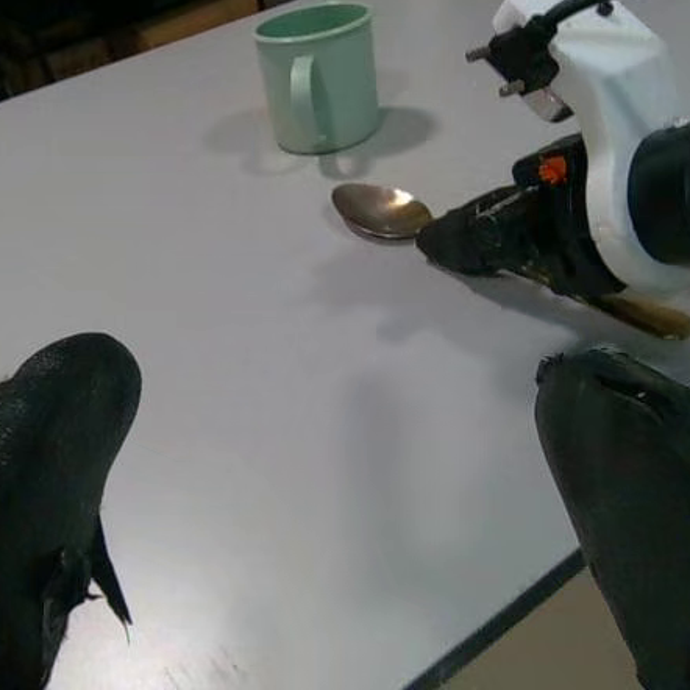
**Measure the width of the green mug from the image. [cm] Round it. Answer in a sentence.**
The true width of the green mug is 7 centimeters.

